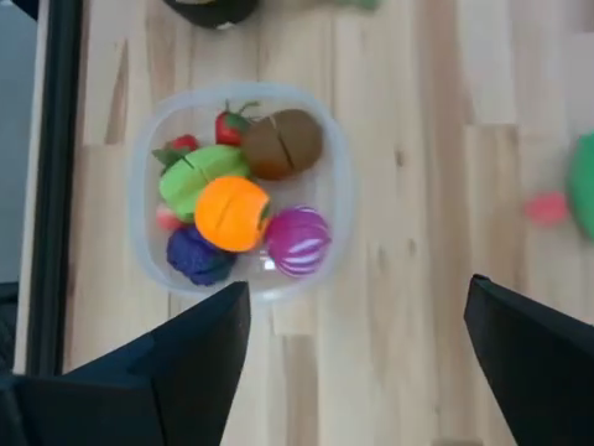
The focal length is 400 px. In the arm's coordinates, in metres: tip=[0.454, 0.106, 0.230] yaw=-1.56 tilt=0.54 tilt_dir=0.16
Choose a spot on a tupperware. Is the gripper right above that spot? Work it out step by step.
Tupperware: at (243, 187)
Going straight down, the gripper lands at: (356, 301)
Offset right in the image ≈ -0.077 m
Offset up in the image ≈ 0.078 m
Image right, in the arm's axes = (cos(yaw), sin(yaw)) = (cos(-1.56), sin(-1.56)) = (0.011, -1.000)
Image up, in the arm's axes = (-sin(yaw), cos(yaw)) = (1.000, 0.011)
Move = offset right × image right + offset up × image up = -0.077 × (0.011, -1.000) + 0.078 × (1.000, 0.011) = (0.077, 0.078) m
Goal = tip + move = (0.454, 0.106) + (0.077, 0.078) = (0.531, 0.184) m
Distance to move = √(0.077² + 0.078²) = 0.110 m
Lined up (within 0.02 m)? 0.110 ≥ 0.02, so no
